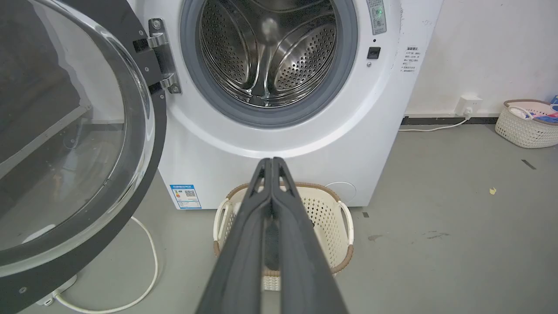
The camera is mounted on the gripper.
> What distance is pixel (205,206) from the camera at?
654mm
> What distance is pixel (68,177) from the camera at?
299mm
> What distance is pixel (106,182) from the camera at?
333mm
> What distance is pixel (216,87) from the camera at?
468mm
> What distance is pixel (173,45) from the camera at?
401mm
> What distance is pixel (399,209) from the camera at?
693mm
